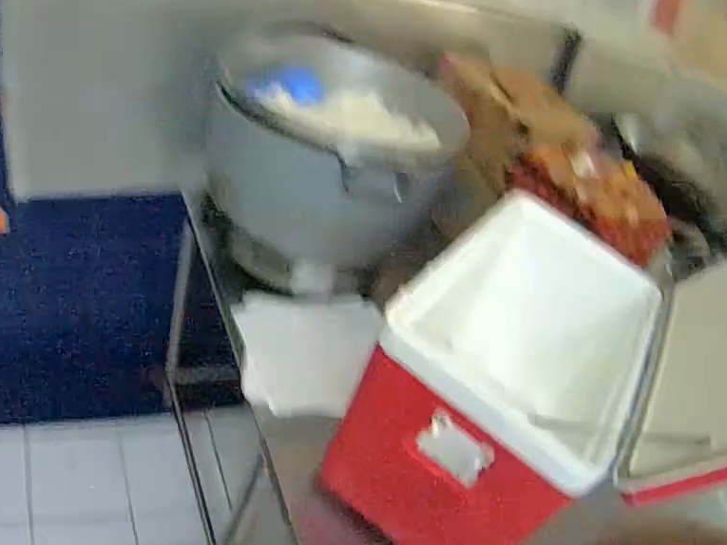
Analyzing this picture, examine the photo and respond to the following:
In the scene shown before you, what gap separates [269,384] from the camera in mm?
957

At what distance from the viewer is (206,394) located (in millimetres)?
1726

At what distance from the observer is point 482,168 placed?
1.257 metres

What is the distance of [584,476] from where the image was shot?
1.879ft

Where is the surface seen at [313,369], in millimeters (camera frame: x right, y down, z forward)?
(-84, 167, 1009)

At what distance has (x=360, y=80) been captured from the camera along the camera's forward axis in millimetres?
1266

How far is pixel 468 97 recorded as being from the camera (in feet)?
4.154

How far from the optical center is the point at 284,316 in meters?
1.090

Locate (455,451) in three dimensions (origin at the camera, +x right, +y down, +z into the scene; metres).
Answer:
(0.110, 0.197, 0.633)

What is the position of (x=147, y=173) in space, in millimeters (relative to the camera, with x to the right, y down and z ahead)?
(-525, -244, 1356)

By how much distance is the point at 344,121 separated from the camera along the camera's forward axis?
1146 millimetres

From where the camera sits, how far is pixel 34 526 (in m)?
1.362
